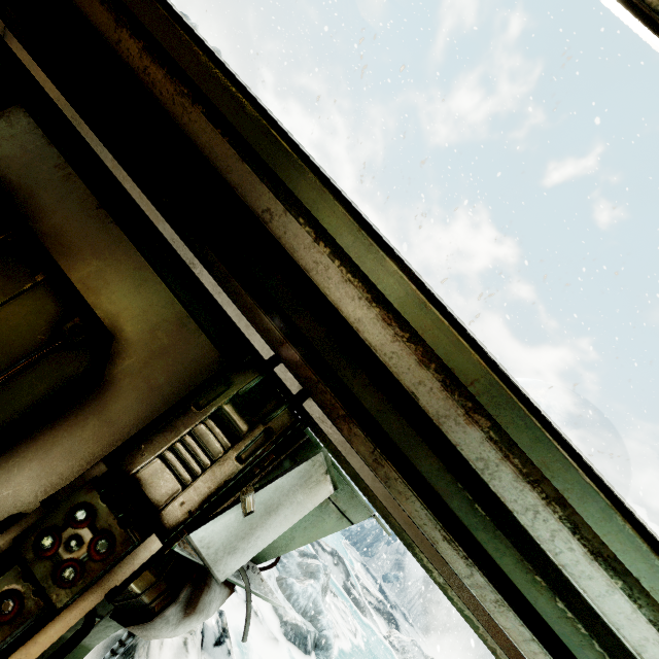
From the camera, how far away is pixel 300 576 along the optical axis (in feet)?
40.2

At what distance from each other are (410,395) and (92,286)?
1155 mm

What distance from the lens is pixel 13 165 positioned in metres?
1.25

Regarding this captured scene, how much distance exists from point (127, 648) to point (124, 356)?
4459mm

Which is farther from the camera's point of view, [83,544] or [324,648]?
[324,648]

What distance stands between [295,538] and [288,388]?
115 centimetres

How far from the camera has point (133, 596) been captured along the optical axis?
47.9 inches

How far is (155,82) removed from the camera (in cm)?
106

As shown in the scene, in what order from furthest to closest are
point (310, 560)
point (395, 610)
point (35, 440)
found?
point (395, 610), point (310, 560), point (35, 440)

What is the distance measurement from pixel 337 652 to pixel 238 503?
1531cm

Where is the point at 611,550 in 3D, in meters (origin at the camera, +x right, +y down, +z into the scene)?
(0.70, 0.55, 0.82)

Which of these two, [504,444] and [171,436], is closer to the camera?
[504,444]

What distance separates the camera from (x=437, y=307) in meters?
0.85

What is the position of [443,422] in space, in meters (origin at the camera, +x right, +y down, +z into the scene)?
(0.32, 0.26, 0.93)

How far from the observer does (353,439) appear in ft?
3.54

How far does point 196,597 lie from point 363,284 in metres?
1.51

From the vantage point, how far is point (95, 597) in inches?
32.1

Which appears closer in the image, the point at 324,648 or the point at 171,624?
the point at 171,624

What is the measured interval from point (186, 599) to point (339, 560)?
2337cm

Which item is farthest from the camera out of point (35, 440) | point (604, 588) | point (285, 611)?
point (285, 611)

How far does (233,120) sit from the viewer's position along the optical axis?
97cm

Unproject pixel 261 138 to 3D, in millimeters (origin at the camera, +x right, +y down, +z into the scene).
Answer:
(-197, -549, 947)

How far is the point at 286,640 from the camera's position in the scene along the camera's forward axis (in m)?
8.96
